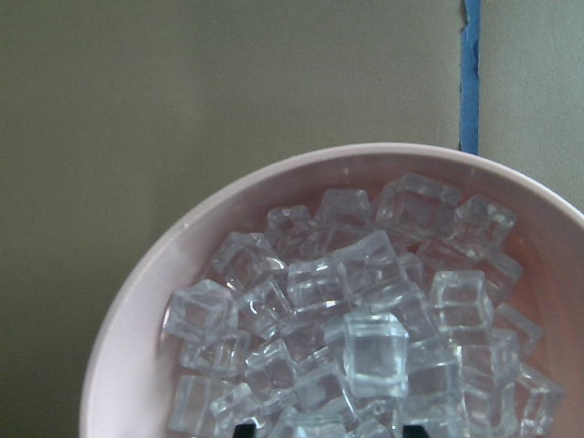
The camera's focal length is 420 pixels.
Query: What is the depth value of the spot at pixel (51, 362), in inches?
Result: 9.5
Query: Out of the spot at pixel (461, 322) and the spot at pixel (448, 26), which one is the farther away?
Result: spot at pixel (448, 26)
Query: How far off is the spot at pixel (481, 245) from whoever took this picture, in inches?
Result: 6.6
Query: Guess how far the spot at pixel (84, 60) is from the lens. Answer in inches.
Result: 9.0
Query: Report the point-to-point distance between the spot at pixel (51, 362) and the spot at pixel (461, 322). Answer in inches.
Result: 8.8
Query: Tell me how far it is between the spot at pixel (110, 28) and the spot at pixel (84, 60). Answer in inches.
Result: 0.9
Query: Need depth of the spot at pixel (20, 231) from the camera. Answer in inches.
Result: 9.3
Query: Estimate how far from the lens the spot at pixel (110, 28) is. Answer in inches.
Result: 9.0
